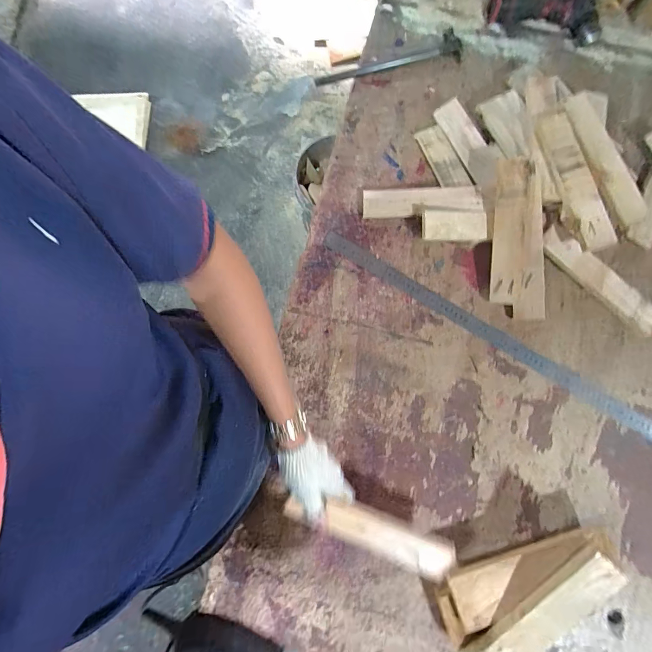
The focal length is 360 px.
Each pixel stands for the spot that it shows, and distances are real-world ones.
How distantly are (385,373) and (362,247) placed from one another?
0.754ft

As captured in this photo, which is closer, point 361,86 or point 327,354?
point 327,354

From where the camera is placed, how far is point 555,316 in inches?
24.16

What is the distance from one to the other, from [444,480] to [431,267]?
354mm

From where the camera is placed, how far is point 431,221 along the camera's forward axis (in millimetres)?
613

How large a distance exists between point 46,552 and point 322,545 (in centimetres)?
46.0

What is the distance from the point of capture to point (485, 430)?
1.926ft

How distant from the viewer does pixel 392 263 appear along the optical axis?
25.39 inches

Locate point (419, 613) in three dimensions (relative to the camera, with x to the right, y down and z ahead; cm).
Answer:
(14.2, 43.3, 54.0)

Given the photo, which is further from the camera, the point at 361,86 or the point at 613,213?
the point at 361,86

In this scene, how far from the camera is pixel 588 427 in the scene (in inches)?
22.75

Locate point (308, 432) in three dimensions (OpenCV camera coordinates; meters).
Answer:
(-0.024, 0.142, 0.475)

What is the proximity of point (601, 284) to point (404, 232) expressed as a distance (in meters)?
0.34

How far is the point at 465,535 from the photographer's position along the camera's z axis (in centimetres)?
56.2

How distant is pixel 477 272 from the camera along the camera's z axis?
0.63 m

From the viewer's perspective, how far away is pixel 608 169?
0.56 metres

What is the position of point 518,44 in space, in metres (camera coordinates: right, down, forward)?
(0.364, -0.533, 0.679)

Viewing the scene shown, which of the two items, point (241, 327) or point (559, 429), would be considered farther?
point (559, 429)

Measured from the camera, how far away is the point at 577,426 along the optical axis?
22.81 inches

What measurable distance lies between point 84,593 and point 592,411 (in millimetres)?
685

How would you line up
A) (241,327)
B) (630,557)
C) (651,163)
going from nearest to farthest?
(241,327), (630,557), (651,163)

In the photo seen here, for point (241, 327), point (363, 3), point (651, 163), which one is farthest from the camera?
point (363, 3)

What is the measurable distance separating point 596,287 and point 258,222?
45.91 inches
